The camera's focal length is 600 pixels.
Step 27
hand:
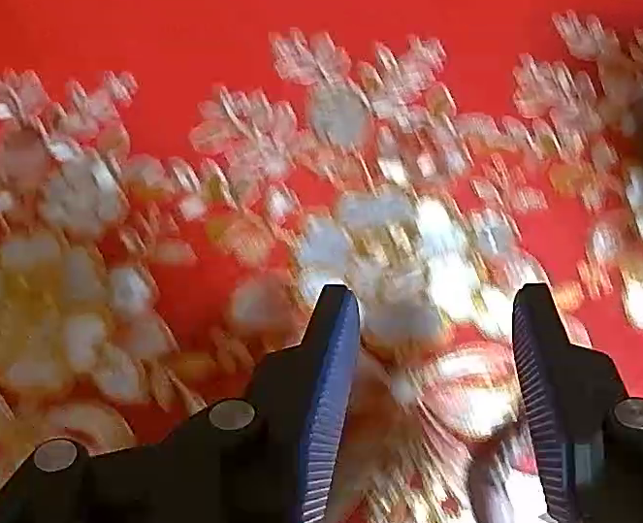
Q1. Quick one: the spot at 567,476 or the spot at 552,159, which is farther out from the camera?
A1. The spot at 552,159.

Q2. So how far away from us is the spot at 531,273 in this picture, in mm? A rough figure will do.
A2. Approximately 168 mm.

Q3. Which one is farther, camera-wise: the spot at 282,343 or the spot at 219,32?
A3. The spot at 219,32.

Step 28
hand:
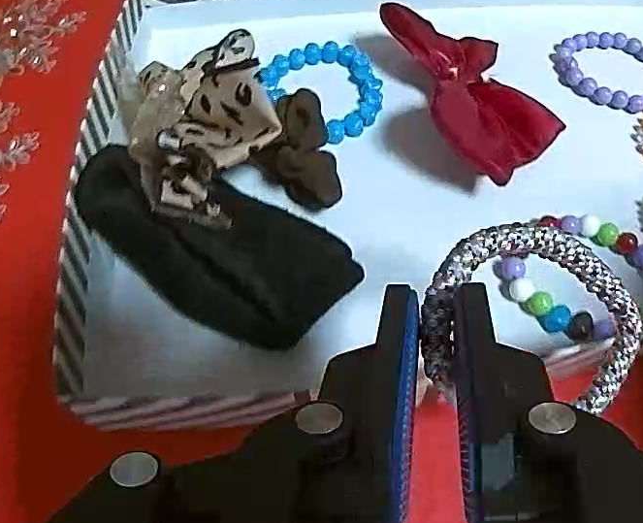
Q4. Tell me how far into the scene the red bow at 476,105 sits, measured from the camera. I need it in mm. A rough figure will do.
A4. Approximately 230 mm.

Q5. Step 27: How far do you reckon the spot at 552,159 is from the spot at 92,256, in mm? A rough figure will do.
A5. Approximately 147 mm.

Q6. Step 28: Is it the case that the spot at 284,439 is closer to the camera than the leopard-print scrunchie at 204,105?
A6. Yes.

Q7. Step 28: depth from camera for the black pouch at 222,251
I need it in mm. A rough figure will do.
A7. Approximately 198 mm.

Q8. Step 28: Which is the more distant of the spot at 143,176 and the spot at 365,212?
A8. The spot at 365,212.

